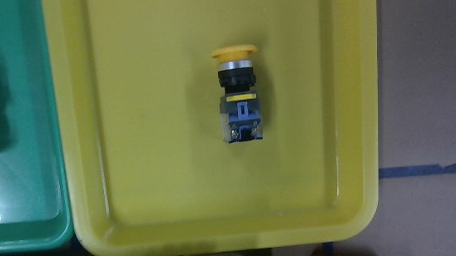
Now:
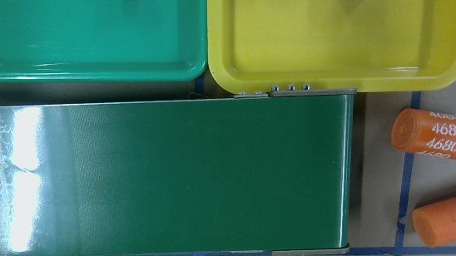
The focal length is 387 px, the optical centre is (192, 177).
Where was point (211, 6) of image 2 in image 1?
[69, 168]
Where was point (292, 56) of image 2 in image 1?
[180, 205]
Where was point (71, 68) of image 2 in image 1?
out of view
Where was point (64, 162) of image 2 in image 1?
out of view
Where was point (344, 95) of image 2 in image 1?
out of view
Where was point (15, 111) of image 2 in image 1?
out of view
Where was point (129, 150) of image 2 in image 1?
out of view
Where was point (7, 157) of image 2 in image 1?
out of view
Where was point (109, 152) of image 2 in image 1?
out of view
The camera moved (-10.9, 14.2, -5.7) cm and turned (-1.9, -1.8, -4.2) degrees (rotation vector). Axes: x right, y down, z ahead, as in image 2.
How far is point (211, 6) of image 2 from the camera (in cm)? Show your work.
Match in image 1: (69, 168)
Lens distortion: small
Without the rotation = (69, 168) rotated by (1.9, 1.8, 4.2) degrees = (83, 147)
Disparity in y = 147 - 6 = 141 px
Pixels from centre = 147 - 177 = -30 px
Depth = (focal length * move down - pixels from centre * move ahead) / disparity = (387 * 14.2 - (-30) * (-5.7)) / 141 = (5495.4 - 171) / 141 = 5324.4 / 141 = 37.8 cm
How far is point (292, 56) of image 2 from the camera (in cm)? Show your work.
Match in image 1: (180, 205)
Lens distortion: small
Without the rotation = (180, 205) rotated by (1.9, 1.8, 4.2) degrees = (191, 192)
Disparity in y = 192 - 56 = 136 px
Pixels from centre = 192 - 177 = 15 px
Depth = (focal length * move down - pixels from centre * move ahead) / disparity = (387 * 14.2 - 15 * (-5.7)) / 136 = (5495.4 - (-85.5)) / 136 = 5580.9 / 136 = 41.0 cm
